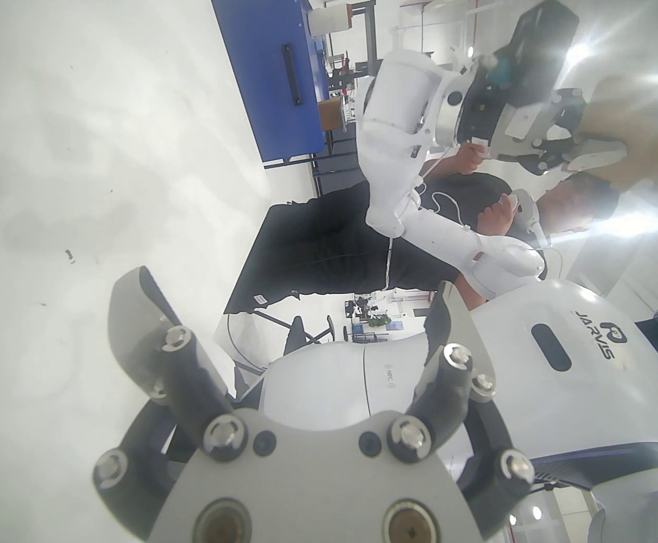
Range to pixel [579, 119] (cm)? Round it. Don't use digits.
Twenty-two centimetres
More than 88 centimetres between the camera and pixel [508, 285]?
Nope
Is pixel [453, 202] more than 200 centimetres from where the picture was taken?
Nope
What distance separates pixel [103, 189] from the camera (cm)? Round it. Don't use digits.
Twenty-two centimetres
